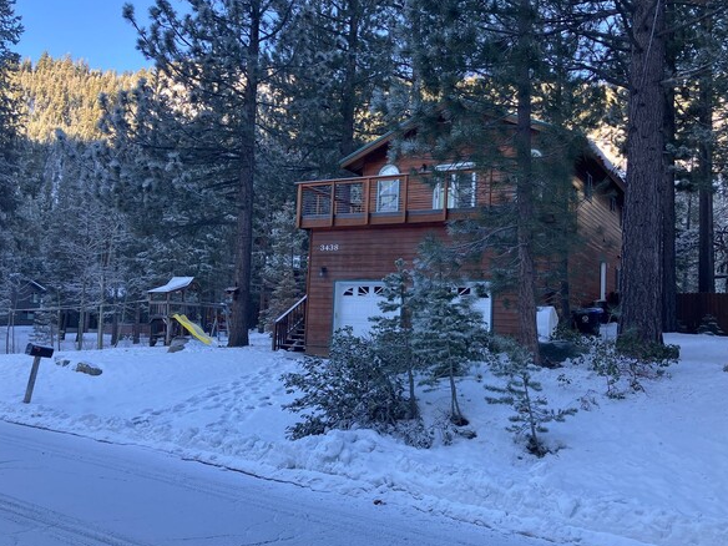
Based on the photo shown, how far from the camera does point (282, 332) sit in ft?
65.2

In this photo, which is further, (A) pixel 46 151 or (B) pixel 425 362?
(A) pixel 46 151

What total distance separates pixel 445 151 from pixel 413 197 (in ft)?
21.3

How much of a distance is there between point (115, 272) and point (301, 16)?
75.3 ft

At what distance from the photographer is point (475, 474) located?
7071mm

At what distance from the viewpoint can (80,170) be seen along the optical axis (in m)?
18.5

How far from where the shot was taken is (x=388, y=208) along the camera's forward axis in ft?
60.6

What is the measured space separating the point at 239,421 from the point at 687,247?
92.0 ft

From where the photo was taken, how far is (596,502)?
610 cm

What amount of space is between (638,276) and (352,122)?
13.4m

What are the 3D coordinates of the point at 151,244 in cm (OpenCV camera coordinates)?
(-1216, -160, 3629)

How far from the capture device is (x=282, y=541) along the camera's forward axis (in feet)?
16.6

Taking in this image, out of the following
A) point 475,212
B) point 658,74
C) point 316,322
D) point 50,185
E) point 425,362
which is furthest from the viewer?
point 50,185

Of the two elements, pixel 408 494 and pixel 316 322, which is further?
pixel 316 322

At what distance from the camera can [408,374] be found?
386 inches

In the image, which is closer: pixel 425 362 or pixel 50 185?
pixel 425 362

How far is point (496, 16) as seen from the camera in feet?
36.0

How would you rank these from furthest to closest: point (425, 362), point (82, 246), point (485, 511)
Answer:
point (82, 246) → point (425, 362) → point (485, 511)

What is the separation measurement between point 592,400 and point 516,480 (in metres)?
2.95

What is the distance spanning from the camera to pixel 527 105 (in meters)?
11.5

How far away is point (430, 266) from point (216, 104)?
1037 centimetres

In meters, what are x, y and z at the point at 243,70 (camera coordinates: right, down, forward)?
(-3.50, -5.90, 18.45)

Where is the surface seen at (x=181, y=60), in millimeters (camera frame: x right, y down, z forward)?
(-5182, -6035, 18023)
